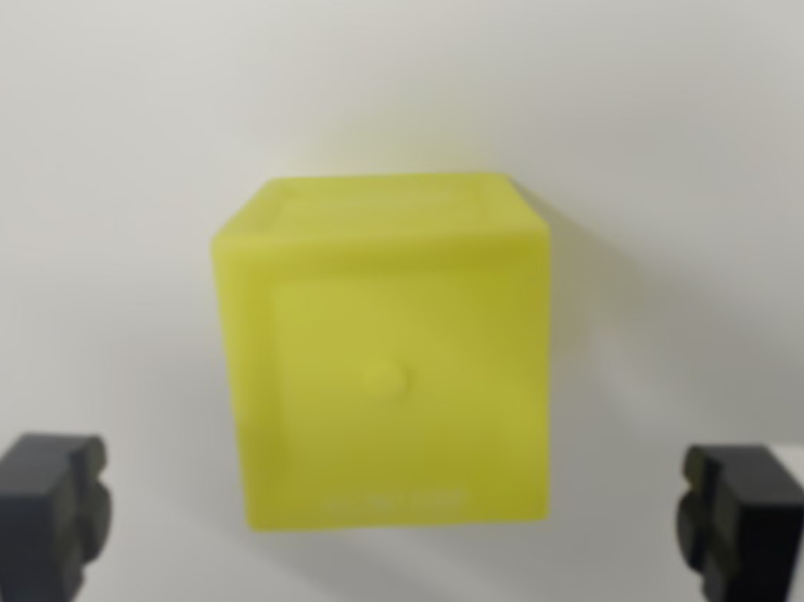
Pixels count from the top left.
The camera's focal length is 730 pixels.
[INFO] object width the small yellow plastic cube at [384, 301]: 5.3 centimeters.
